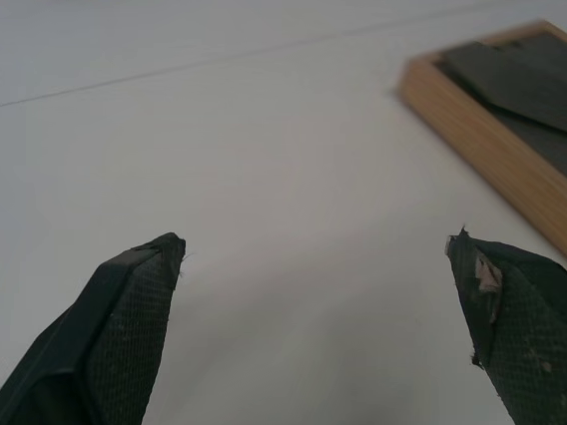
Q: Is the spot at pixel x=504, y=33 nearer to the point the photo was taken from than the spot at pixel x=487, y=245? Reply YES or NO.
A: NO
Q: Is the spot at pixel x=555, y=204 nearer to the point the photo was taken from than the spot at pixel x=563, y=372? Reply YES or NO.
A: NO
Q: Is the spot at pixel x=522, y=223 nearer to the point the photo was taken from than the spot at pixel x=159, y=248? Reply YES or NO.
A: NO
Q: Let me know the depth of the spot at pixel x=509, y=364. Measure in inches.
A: 2.9
